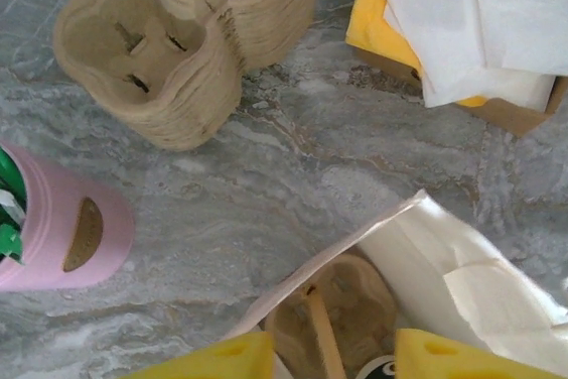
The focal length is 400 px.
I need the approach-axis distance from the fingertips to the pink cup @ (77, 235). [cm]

17.9

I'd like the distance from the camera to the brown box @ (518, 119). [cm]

39.9

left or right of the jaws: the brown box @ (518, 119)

right

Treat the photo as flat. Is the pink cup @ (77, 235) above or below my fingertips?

above

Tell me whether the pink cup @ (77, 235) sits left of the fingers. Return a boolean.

true

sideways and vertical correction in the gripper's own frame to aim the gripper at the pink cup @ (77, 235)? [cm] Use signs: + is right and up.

[-18.7, -7.4]

